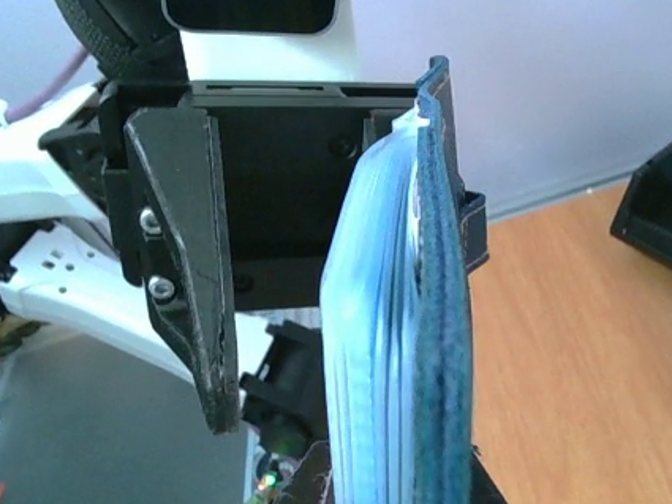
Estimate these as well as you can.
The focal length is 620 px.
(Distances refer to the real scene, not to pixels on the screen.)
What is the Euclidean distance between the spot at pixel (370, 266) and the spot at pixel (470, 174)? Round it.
About 0.71 m.
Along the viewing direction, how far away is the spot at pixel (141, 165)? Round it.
About 0.15 m.
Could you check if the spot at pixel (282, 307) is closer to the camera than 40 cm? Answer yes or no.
Yes.
